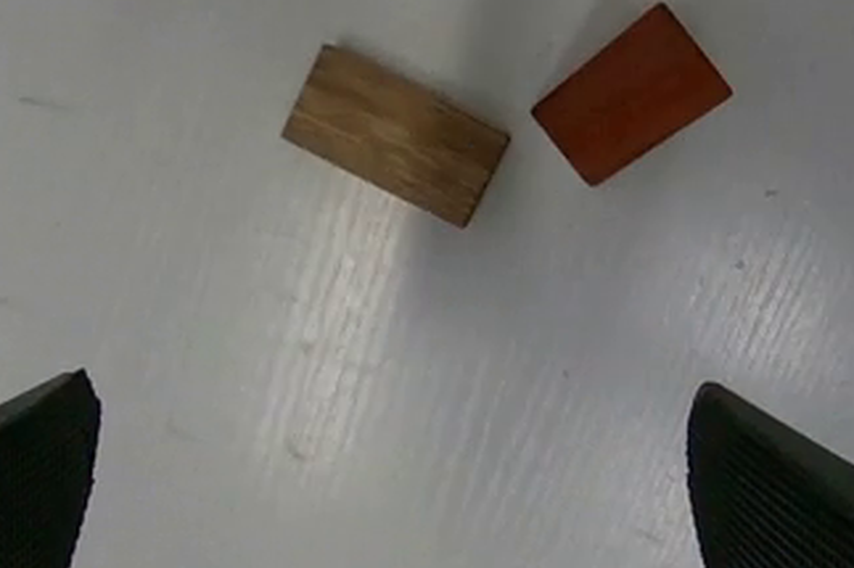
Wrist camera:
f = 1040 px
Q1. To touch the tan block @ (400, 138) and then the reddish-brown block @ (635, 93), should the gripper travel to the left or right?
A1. right

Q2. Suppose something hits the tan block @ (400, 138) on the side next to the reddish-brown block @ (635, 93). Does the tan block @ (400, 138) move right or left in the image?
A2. left

